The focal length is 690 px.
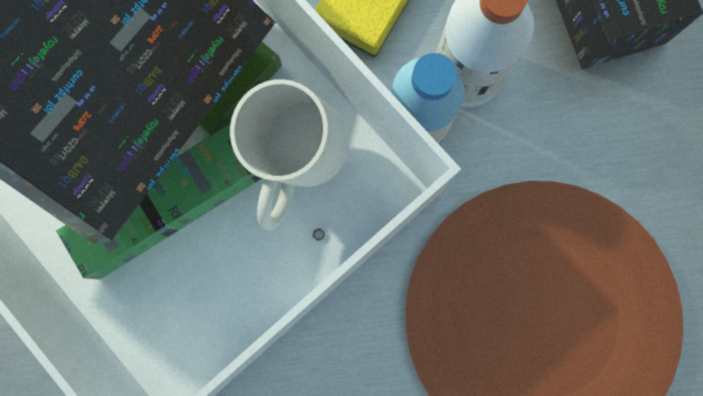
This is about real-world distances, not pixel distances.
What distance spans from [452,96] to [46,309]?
343 mm

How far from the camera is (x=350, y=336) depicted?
1.905 feet

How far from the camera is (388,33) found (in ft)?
2.013

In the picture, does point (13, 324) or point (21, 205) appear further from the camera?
point (21, 205)

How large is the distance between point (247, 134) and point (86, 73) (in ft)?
0.387

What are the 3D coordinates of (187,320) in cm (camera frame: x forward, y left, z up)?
(58.0, 13.8, -10.3)

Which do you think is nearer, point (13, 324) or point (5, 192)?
point (13, 324)

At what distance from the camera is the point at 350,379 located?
575mm

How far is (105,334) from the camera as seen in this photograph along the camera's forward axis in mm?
579

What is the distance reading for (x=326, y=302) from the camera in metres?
0.585

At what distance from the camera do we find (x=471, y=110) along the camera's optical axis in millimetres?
608

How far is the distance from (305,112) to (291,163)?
4.2 centimetres

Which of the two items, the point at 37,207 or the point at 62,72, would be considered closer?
the point at 62,72

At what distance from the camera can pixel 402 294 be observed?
585 mm

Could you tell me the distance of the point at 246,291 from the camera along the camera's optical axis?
1.914ft

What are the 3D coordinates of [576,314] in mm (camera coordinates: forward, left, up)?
(578, -189, -98)

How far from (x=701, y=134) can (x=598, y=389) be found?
0.785 ft
